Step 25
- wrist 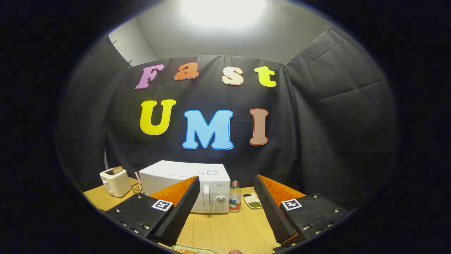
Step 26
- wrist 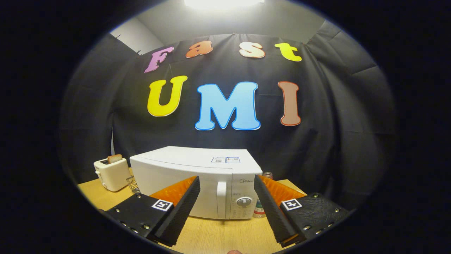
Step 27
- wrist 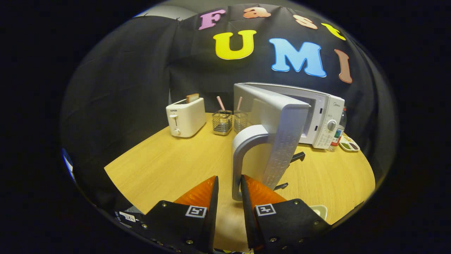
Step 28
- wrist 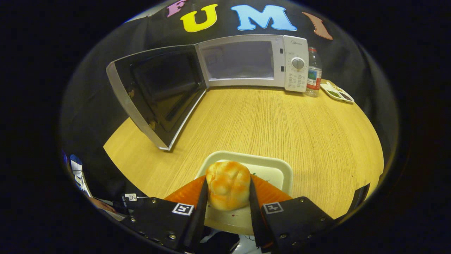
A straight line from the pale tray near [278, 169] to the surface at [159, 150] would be 28.4 cm long.
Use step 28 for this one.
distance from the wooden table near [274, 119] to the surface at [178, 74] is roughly 28.0 cm
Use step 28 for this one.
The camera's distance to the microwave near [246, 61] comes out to 32.9 cm.
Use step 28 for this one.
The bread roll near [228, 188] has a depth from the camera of 10.7 cm.
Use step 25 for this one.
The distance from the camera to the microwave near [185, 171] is 45.3 cm.
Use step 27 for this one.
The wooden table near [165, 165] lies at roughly 33.0 cm from the camera.
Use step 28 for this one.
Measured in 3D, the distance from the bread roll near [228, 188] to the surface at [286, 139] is 16.9 cm.
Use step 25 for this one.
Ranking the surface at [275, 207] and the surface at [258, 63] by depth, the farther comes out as the surface at [258, 63].
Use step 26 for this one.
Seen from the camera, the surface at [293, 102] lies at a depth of 56.7 cm.
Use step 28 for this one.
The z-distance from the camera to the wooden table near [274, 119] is 26.7 cm.
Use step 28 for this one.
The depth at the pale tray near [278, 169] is 17.4 cm.
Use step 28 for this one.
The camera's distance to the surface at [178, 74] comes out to 24.7 cm.
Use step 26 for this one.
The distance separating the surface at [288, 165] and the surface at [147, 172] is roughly 65.5 cm.
